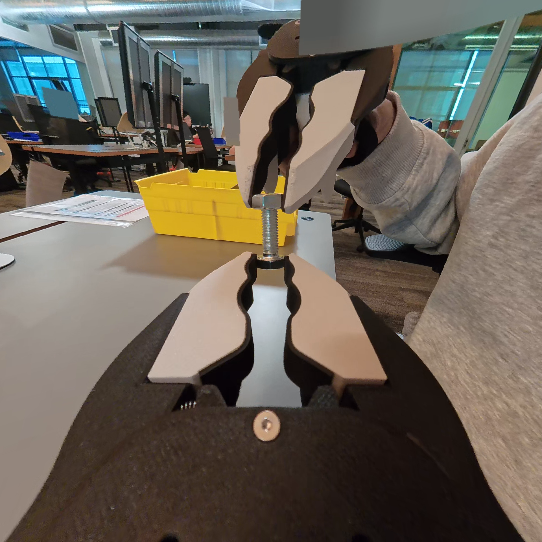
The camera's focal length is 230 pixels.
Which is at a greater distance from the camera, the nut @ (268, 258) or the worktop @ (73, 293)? the worktop
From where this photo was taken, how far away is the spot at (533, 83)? 59.5 centimeters
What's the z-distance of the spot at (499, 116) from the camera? 360.6 centimeters
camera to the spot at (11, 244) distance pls 39.9 centimeters
